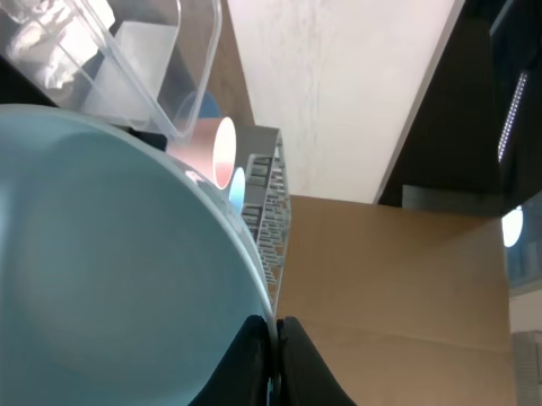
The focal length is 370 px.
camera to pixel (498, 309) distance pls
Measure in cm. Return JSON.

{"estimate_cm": 113.1}

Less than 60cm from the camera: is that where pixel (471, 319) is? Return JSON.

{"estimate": false}

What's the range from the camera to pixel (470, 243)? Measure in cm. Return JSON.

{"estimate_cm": 120.4}

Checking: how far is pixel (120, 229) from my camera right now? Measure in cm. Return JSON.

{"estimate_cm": 12.2}

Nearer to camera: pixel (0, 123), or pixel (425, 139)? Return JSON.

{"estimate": "pixel (0, 123)"}

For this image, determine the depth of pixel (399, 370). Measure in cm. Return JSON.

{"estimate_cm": 108.3}

